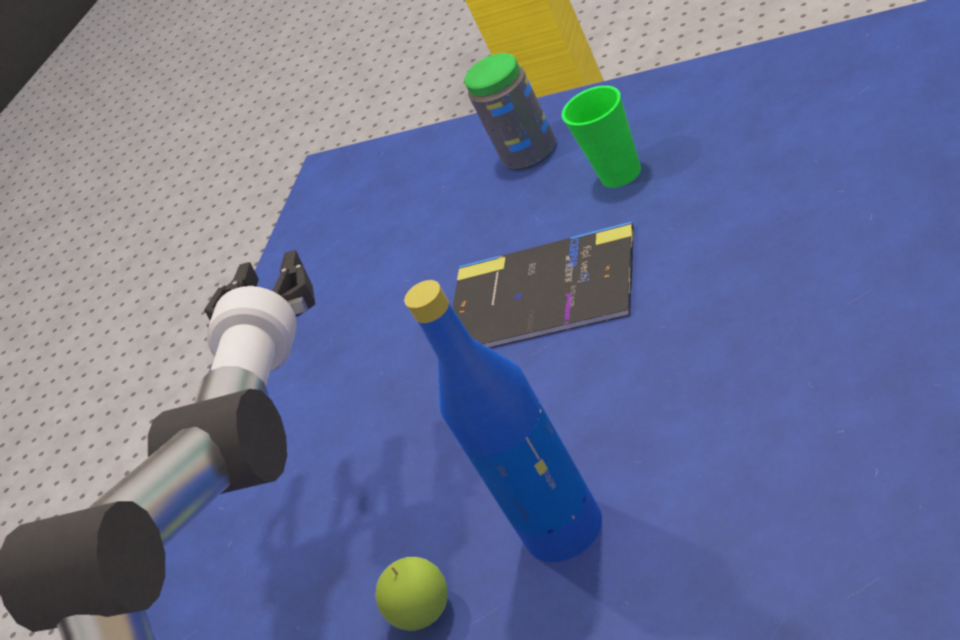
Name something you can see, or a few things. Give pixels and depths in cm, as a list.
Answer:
- cup (603, 134): 148.6 cm
- bottle (507, 435): 107.4 cm

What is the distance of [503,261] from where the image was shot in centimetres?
151.6

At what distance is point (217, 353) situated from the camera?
1175mm

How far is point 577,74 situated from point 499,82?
3.319ft

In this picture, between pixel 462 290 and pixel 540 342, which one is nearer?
pixel 540 342

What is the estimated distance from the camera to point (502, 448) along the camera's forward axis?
1.081 m

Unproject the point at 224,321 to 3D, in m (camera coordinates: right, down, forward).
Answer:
(-0.231, 0.001, 1.196)

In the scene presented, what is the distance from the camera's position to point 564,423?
1298 mm

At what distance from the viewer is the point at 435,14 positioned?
4.131 m

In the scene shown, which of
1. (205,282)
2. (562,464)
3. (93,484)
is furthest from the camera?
(205,282)

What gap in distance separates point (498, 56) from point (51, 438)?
2.109 meters

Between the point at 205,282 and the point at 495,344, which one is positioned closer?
the point at 495,344

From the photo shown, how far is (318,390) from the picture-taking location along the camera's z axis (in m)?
1.500

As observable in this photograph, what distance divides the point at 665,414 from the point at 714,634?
9.98 inches

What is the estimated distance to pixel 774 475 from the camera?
1146mm

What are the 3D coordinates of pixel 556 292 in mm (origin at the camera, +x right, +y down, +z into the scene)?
(83, -30, 1435)

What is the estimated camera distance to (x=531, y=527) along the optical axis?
114.7cm

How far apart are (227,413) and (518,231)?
59.0cm
